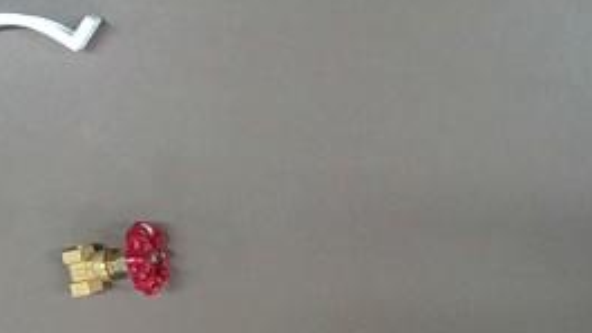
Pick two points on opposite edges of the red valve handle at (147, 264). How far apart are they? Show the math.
Actual span: about 5.0 cm
Opposite edges: (147, 222), (147, 293)
Span in the image = 293 - 222 = 71 px
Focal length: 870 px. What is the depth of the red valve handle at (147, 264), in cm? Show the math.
Distance = focal length * actual span / span in the image = 870 * 5.0 / 71 = 61.3 cm
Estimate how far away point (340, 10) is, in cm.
61.2
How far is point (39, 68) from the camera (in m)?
0.627
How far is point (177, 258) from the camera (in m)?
0.640
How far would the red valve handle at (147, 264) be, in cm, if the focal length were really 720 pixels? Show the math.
Distance = focal length * actual span / span in the image = 720 * 5.0 / 71 = 50.7 cm
